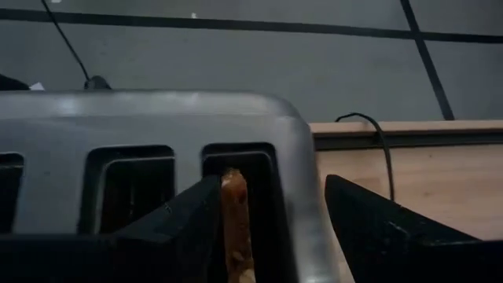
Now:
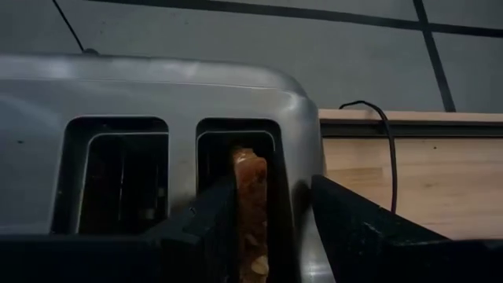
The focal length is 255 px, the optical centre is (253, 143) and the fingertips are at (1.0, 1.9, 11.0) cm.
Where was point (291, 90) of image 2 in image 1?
[286, 113]
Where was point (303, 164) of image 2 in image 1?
[297, 182]
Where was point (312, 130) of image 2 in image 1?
[305, 150]
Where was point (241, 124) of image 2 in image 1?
[240, 147]
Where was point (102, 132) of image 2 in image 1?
[116, 159]
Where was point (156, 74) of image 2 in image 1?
[159, 106]
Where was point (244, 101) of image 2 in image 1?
[242, 127]
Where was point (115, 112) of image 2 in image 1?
[125, 142]
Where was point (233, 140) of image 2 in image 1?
[232, 161]
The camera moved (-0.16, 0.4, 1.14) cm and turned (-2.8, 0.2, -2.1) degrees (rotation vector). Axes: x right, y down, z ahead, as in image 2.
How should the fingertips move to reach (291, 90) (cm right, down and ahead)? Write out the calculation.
In image 1: (286, 113)
Lens distortion: small
With the camera's turn undone = (286, 113) rotated by (2.8, -0.2, 2.1) degrees = (287, 102)
Disparity in y = 102 - 90 = 12 px
Pixels from centre = 102 - 143 = -41 px
Depth = (focal length * move down - pixels from centre * move ahead) / disparity = (255 * 0.4 - (-41) * 1.14) / 12 = (102 - (-46.74)) / 12 = 148.74 / 12 = 12.4 cm
Right of the camera = (x - centre x) * depth / focal length = (291 - 253) * 12.4 / 255 = 1.8 cm
Down from the camera = (y - centre y) * depth / focal length = (90 - 143) * 12.4 / 255 = -2.6 cm
Offset = (right, down, depth) - fingertips = (1.8, -2.6, 12.4) - (1.0, 1.9, 11.0) = (0.8, -4.5, 1.4) cm
Would the fingertips close on that exact spot? no
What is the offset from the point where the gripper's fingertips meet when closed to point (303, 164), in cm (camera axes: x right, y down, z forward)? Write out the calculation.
In image 1: (297, 182)
Lens distortion: small
With the camera's turn undone = (297, 182) rotated by (2.8, -0.2, 2.1) degrees = (295, 171)
Disparity in x = 295 - 303 = -8 px, too small to triangulate
Estimated depth ≈ 10.7 cm
Right of the camera = (x - centre x) * depth / focal length = (303 - 253) * 10.7 / 255 = 2.1 cm
Down from the camera = (y - centre y) * depth / focal length = (164 - 143) * 10.7 / 255 = 0.9 cm
Offset = (right, down, depth) - fingertips = (2.1, 0.9, 10.7) - (1.0, 1.9, 11.0) = (1.1, -1.0, -0.3) cm
Would the fingertips close on that exact spot? maybe
